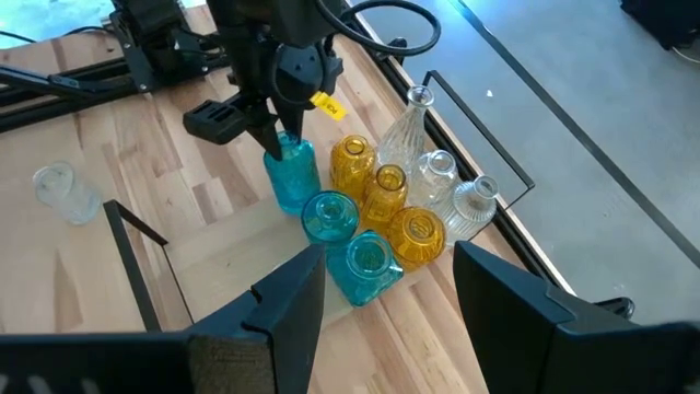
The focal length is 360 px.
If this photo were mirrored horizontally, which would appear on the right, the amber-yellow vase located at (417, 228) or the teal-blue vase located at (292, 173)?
the teal-blue vase
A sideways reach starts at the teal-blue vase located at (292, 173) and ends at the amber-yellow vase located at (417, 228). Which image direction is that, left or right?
right
